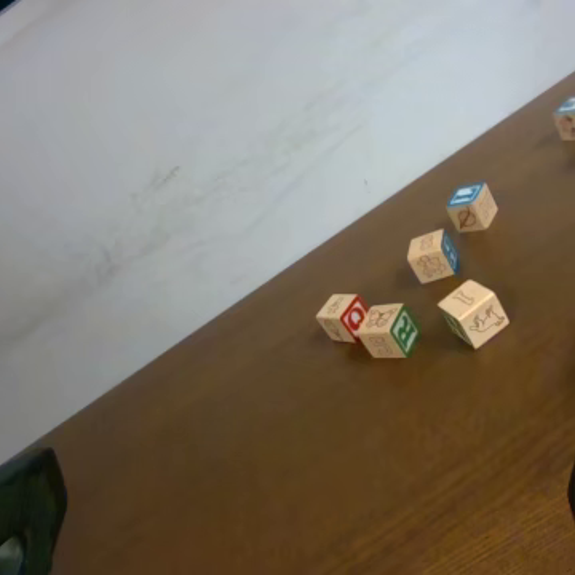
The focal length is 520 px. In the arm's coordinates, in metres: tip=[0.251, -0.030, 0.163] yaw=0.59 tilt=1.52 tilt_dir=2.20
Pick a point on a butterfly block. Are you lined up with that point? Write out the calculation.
Butterfly block: pixel (473, 312)
Where the gripper would land if lowered vertically: below the image
Error right in the image: about 0.030 m
Error up in the image: about 0.223 m
Image right, in the arm's axes = (cos(yaw), sin(yaw)) = (cos(0.59), sin(0.59)) = (0.831, 0.556)
Image up, in the arm's axes = (-sin(yaw), cos(yaw)) = (-0.556, 0.831)
Move = error right * image right + error up * image up = 0.030 * (0.831, 0.556) + 0.223 * (-0.556, 0.831) = (-0.099, 0.202) m
Goal = tip + move = (0.251, -0.030) + (-0.099, 0.202) = (0.152, 0.172) m
Distance to move = sqrt((-0.099)^2 + 0.202^2) = 0.225 m
Lined up (within 0.02 m)? 0.225 >= 0.02, so no
